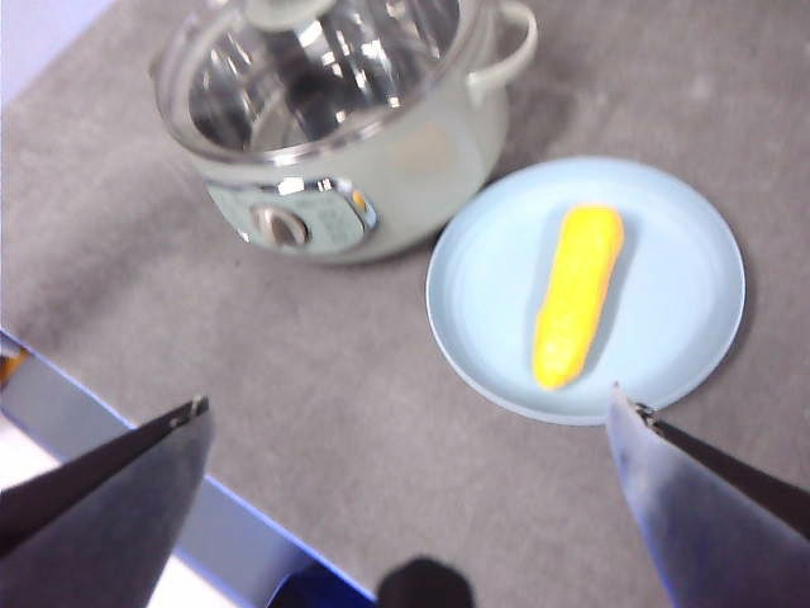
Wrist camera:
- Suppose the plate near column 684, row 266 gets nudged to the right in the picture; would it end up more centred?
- no
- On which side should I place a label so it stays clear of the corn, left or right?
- left
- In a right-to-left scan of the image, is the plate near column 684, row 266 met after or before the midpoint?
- before
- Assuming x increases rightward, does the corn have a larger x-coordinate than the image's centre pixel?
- yes
